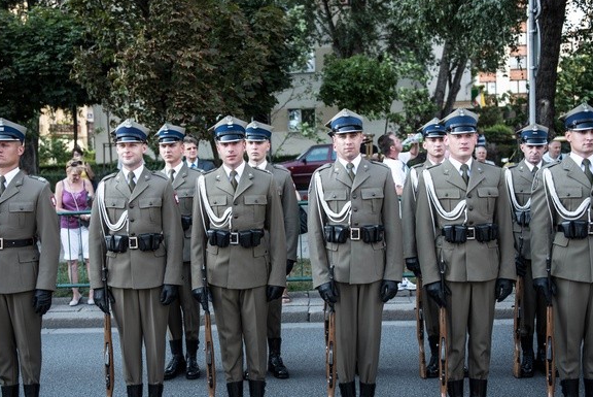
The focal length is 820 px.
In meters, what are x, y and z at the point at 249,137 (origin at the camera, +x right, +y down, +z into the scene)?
(-0.39, -0.51, 6.84)

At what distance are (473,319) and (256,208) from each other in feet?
5.87

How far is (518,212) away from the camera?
25.2ft

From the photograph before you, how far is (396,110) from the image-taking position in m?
37.9

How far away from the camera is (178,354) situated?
25.6 ft

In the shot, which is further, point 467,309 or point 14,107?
point 14,107

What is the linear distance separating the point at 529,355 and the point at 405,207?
216 centimetres

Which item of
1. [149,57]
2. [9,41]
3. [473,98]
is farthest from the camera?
[473,98]

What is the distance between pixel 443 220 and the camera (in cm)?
606

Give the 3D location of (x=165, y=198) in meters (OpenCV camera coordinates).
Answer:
(-1.00, 0.00, 6.21)

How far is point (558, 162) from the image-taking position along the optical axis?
627cm

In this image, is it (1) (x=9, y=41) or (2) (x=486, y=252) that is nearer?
(2) (x=486, y=252)

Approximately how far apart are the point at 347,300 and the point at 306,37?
91.5 ft

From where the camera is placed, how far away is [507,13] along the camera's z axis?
623 inches

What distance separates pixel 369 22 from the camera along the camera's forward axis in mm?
34441

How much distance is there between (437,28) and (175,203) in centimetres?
1289

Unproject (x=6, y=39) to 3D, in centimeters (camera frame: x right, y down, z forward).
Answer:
(-846, -463, 2354)

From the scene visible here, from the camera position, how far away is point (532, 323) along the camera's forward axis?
24.4ft

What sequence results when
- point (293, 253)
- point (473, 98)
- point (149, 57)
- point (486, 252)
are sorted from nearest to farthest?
1. point (486, 252)
2. point (293, 253)
3. point (149, 57)
4. point (473, 98)

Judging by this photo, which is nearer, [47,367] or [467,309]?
[467,309]

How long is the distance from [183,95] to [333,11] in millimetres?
23677

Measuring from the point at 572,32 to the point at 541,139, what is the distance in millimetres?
12454

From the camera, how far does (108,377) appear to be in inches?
235
